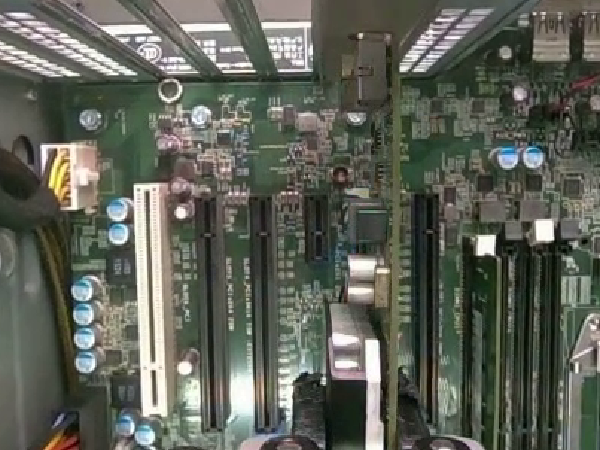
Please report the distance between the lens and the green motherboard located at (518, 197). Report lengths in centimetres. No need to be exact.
It's 22 cm away.
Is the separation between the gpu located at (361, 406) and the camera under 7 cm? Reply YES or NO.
NO
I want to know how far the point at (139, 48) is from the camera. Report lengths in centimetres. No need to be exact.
17 cm, roughly.
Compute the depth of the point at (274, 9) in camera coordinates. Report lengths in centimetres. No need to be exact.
Close to 13 cm.
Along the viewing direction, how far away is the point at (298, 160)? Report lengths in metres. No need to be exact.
Roughly 0.22 m from the viewpoint.
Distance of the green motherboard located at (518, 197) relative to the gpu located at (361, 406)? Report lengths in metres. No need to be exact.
They're about 0.13 m apart.
